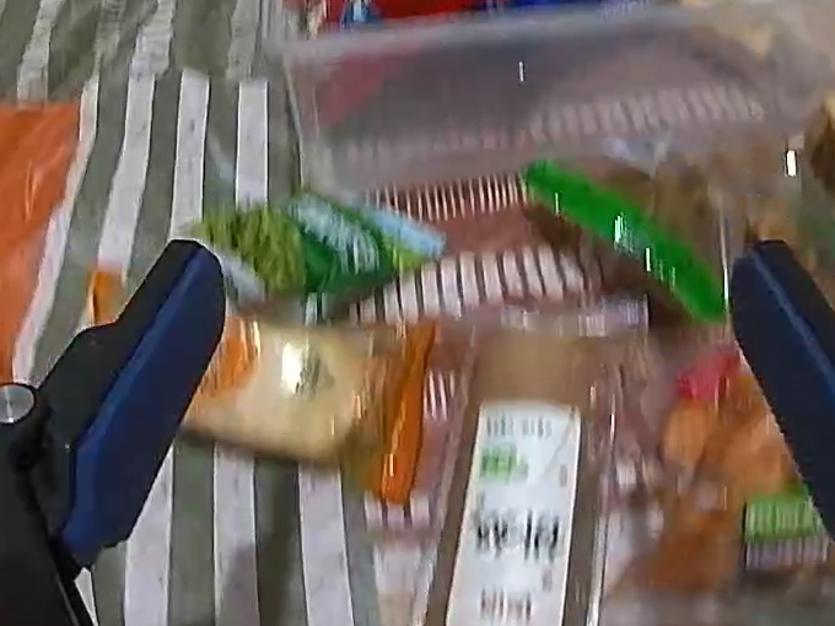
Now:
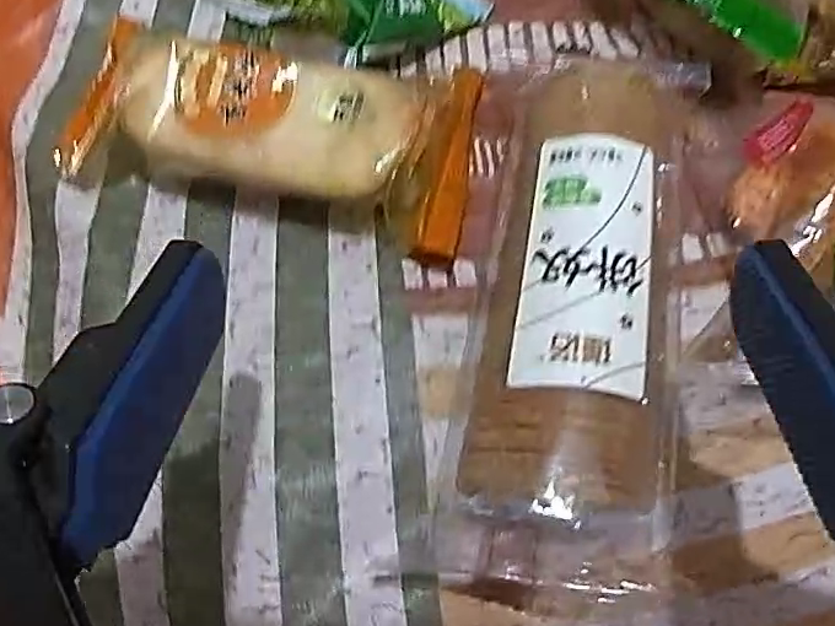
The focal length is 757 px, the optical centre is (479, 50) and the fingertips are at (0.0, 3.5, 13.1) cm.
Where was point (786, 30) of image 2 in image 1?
[714, 285]
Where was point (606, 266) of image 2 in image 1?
[531, 530]
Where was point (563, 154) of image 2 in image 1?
[496, 424]
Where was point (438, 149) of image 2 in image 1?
[392, 404]
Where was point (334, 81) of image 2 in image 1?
[295, 346]
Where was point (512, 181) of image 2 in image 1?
[459, 430]
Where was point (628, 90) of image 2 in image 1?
[559, 350]
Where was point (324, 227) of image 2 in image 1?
[295, 469]
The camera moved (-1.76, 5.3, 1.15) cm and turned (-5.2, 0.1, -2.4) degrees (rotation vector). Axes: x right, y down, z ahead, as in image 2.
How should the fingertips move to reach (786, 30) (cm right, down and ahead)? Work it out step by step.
Match in image 1: (714, 285)
Lens distortion: too large to triangulate
Depth ≈ 17.8 cm
Right of the camera ≈ 7.7 cm
Down from the camera ≈ -0.5 cm
Offset = (right, down, depth) - fingertips = (7.7, -0.5, 17.8) - (0.0, 3.5, 13.1) = (7.7, -4.0, 4.7) cm
Between the fingers? no
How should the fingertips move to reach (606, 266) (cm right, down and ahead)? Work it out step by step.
Match in image 1: (531, 530)
Lens distortion: too large to triangulate
Depth ≈ 14.1 cm
Right of the camera ≈ 2.5 cm
Down from the camera ≈ 4.2 cm
Offset = (right, down, depth) - fingertips = (2.5, 4.2, 14.1) - (0.0, 3.5, 13.1) = (2.5, 0.7, 1.0) cm
Between the fingers? maybe
